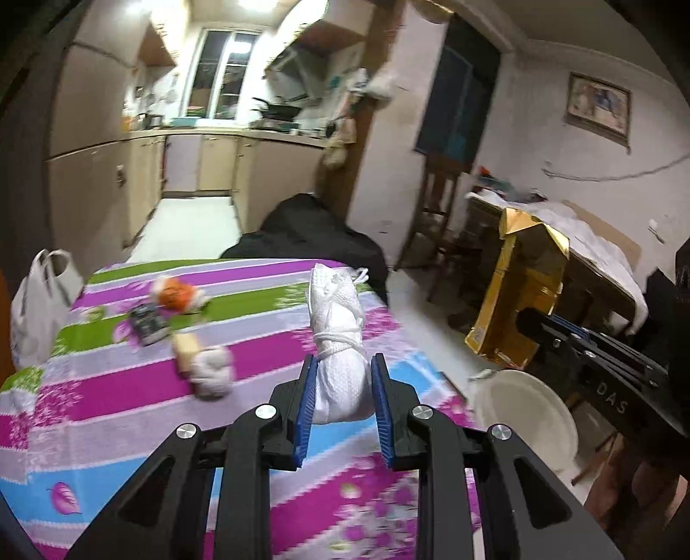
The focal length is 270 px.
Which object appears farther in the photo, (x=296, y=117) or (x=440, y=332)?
(x=296, y=117)

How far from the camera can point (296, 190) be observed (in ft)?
5.32

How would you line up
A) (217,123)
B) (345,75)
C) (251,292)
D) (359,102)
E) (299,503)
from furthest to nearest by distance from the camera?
(217,123)
(345,75)
(359,102)
(251,292)
(299,503)

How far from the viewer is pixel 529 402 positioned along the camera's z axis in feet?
1.43

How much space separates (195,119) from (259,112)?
103.2 cm

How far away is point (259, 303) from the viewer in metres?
0.42

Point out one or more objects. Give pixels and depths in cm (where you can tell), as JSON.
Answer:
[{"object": "grey wad", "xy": [211, 371], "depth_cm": 24.0}, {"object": "orange wrapper", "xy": [175, 293], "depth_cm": 33.9}, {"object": "white plastic bag", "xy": [35, 315]}, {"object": "dark packet", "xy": [149, 325], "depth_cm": 28.6}, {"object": "striped tablecloth", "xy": [108, 414]}]

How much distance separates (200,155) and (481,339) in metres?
3.12

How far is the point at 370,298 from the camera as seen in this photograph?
0.51 metres

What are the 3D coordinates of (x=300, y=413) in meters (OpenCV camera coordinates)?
(-0.015, 0.041, 0.083)

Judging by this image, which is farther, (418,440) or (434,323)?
(434,323)

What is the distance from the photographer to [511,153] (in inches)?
66.86

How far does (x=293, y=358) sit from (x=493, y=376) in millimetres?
366

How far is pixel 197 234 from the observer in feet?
5.78

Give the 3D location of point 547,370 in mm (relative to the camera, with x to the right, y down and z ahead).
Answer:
(1280, 480, 1254)

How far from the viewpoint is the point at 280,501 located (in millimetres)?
181

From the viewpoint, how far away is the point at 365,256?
133.1 centimetres

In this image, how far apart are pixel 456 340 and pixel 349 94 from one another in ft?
5.06
